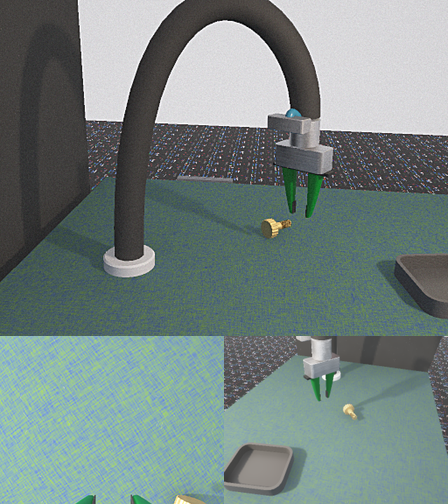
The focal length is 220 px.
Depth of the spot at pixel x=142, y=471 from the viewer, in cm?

24.4 cm.

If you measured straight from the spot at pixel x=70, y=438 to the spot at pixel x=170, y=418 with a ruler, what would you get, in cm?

11.6 cm.

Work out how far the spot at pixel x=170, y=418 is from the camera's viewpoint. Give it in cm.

24.6 cm.

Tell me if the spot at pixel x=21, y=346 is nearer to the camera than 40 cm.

Yes.

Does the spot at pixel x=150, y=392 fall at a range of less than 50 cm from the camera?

Yes.

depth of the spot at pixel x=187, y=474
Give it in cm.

24.2 cm.

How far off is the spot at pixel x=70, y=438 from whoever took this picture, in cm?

24.7 cm.

